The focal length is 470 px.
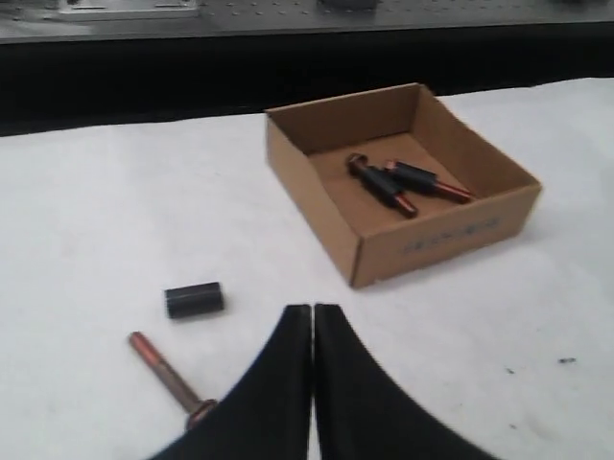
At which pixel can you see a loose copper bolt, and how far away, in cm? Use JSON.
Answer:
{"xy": [168, 372], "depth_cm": 25.3}

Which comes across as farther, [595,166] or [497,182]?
[595,166]

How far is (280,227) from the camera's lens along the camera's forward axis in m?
0.350

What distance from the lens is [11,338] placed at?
0.888 feet

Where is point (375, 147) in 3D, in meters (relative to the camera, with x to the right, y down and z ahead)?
(0.062, -0.057, 0.431)

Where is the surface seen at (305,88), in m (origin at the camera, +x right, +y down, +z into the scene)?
(-0.002, -0.131, 0.511)

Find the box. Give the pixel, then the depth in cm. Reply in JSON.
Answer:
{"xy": [437, 244], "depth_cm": 32.3}

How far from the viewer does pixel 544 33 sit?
1.835ft

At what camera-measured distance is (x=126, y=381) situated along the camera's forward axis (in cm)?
25.8

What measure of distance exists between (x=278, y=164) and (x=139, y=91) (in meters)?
0.179

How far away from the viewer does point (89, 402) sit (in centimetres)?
24.9

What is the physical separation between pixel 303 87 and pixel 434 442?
0.476 metres

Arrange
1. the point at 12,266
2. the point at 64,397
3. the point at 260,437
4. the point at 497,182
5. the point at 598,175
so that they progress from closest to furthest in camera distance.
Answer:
the point at 260,437
the point at 64,397
the point at 12,266
the point at 497,182
the point at 598,175

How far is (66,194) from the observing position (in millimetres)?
356

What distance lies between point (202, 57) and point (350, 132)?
16.2 cm

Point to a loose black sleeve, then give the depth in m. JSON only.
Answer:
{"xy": [194, 299], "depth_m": 0.282}

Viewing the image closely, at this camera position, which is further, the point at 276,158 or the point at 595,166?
the point at 595,166

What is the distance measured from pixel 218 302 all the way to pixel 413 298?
127 millimetres

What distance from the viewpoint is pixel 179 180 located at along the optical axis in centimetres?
37.7

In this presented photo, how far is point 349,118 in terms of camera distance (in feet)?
1.351
